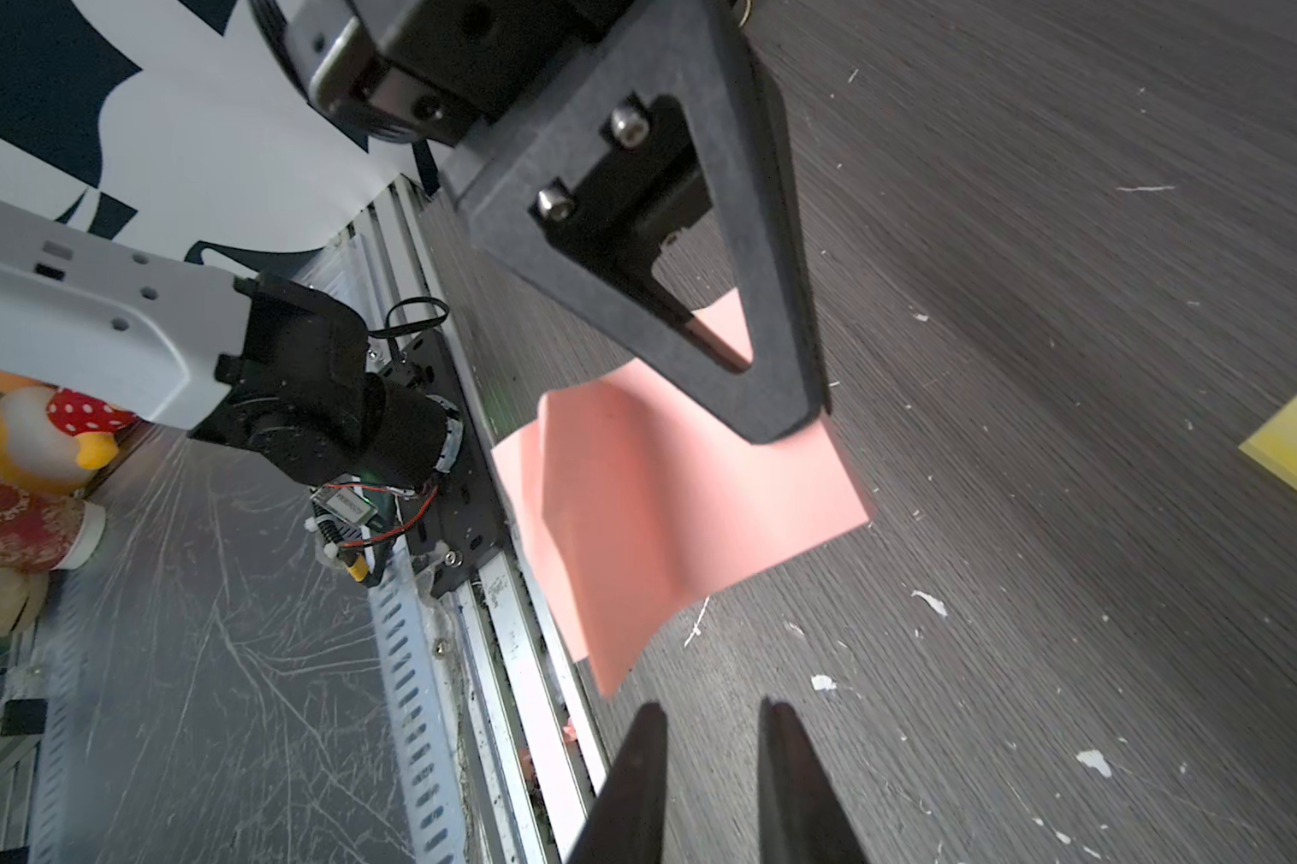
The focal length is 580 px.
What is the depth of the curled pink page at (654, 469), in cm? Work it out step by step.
Actual span ≈ 5.2 cm
Endpoints: (594, 380), (731, 584)
Span in the image = √((731 − 594)² + (584 − 380)²) = 246 px
Distance from the camera = focal length × actual span / span in the image = 580 × 5.2 / 246 = 12.3 cm
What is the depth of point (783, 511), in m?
0.12
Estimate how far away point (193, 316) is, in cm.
27.2
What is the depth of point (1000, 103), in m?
0.33
